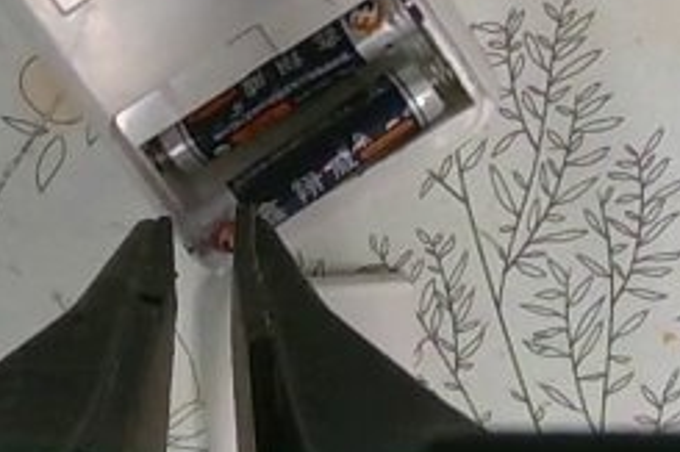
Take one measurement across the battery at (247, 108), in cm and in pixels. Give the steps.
Actual span ≈ 4.4 cm
Opposite edges: (160, 164), (408, 6)
Span in pixels = √((408 − 160)² + (164 − 6)²) = 294 px
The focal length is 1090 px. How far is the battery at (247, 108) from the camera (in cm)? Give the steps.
Distance = focal length × actual span ÷ span in pixels = 1090 × 4.4 ÷ 294 = 16.3 cm
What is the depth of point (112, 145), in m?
0.16
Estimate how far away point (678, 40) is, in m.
0.17
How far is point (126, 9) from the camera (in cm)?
15.5
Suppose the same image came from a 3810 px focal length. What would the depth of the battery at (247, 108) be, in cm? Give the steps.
Distance = focal length × actual span ÷ span in pixels = 3810 × 4.4 ÷ 294 = 57.0 cm
